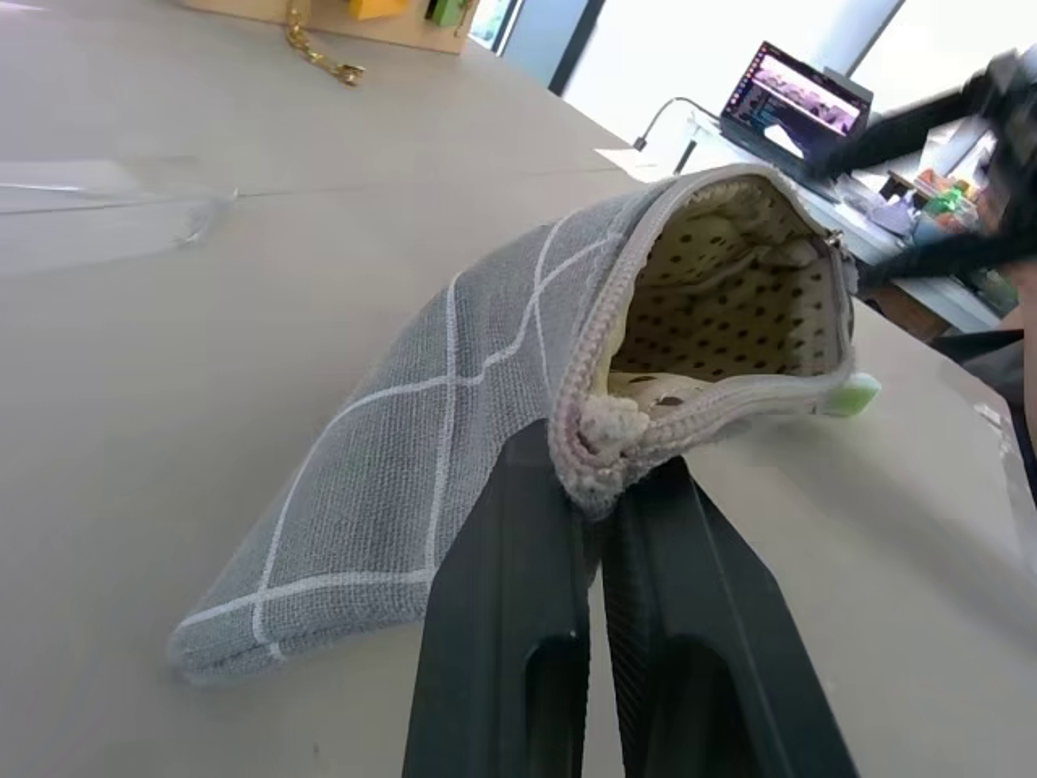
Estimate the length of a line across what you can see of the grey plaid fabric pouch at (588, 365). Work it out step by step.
True size ≈ 13.5 cm
Opposite edges: (240, 548), (831, 238)
Size in the image = √((831 - 240)² + (548 - 238)²) = 667 px
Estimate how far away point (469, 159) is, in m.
0.412
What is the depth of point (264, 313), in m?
0.214
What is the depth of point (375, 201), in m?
0.311
